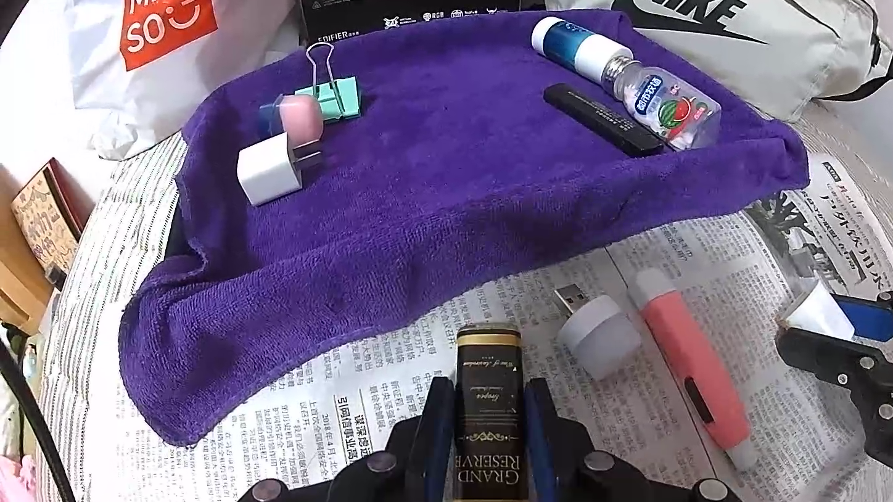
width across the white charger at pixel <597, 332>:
2.2 cm.
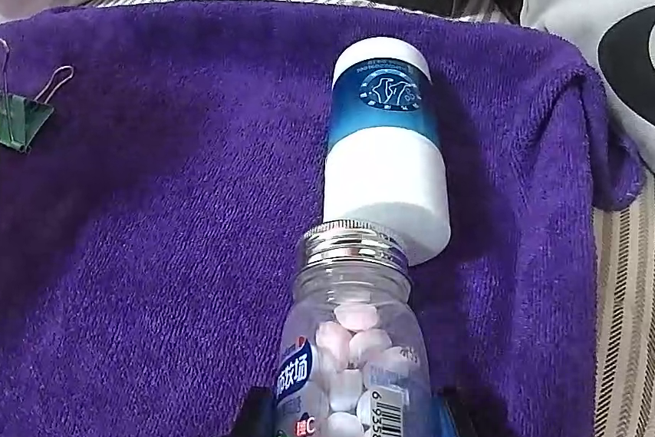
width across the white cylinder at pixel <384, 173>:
3.2 cm.
